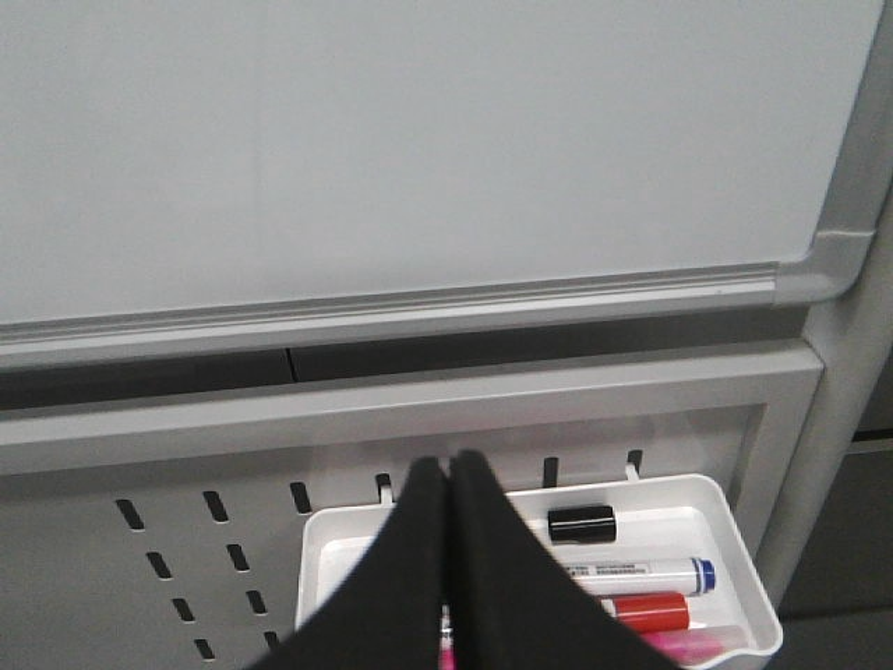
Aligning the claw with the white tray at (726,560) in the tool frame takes 14 cm to the right and 17 cm down.
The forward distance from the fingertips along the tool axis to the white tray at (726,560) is 19 cm.
